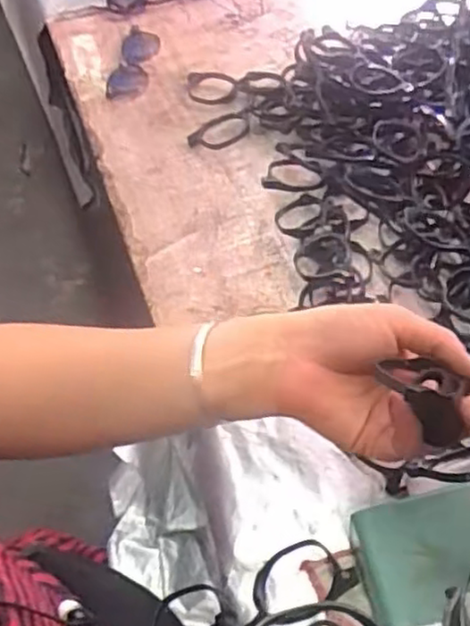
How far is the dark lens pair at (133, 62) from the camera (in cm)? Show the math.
Endpoints: (138, 27), (110, 99)
Real size ≈ 9.6 cm
Size in the image = sqrt((138 - 110)^2 + (99 - 27)^2) = 77 px
Focal length ≈ 690 px
Depth = focal length * real size / size in the image = 690 * 9.6 / 77 = 86.0 cm
